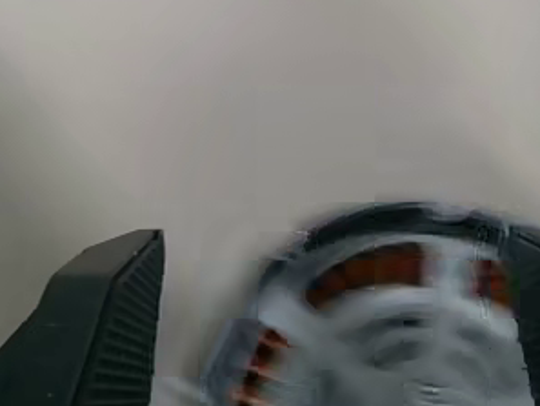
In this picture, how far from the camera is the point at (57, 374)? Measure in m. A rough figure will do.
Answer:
about 0.06 m
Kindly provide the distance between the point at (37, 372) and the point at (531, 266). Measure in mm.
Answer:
about 62 mm
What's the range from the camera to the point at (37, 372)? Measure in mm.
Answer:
about 65 mm
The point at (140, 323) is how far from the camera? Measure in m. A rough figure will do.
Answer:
about 0.08 m
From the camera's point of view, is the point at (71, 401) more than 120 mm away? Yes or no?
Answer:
no
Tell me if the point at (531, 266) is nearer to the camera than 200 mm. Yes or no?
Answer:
yes
